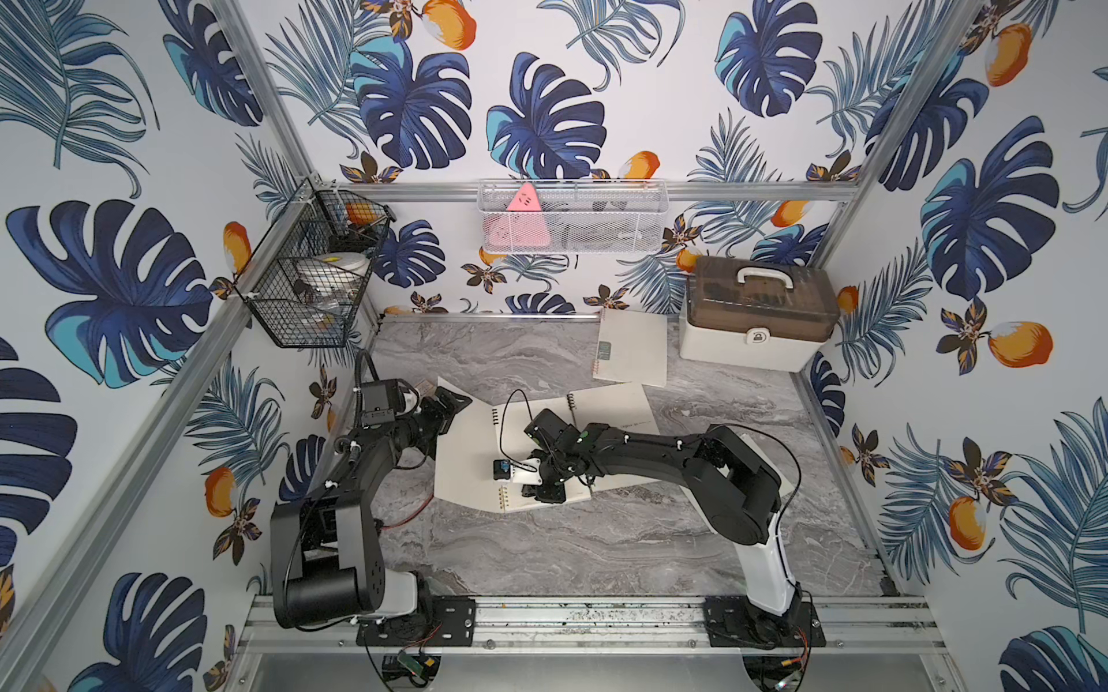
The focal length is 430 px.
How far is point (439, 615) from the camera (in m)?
0.76
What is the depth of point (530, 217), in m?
0.94
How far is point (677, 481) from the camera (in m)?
0.57
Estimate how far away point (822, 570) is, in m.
0.82
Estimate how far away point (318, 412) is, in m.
1.01
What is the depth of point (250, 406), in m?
0.78
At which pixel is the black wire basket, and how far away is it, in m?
(307, 282), 0.830 m
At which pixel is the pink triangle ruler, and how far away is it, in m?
(524, 225), 0.887 m
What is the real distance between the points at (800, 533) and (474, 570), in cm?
64.7
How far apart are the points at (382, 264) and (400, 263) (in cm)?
4.8
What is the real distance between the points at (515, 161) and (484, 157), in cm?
6.6
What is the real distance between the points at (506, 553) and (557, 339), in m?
0.57
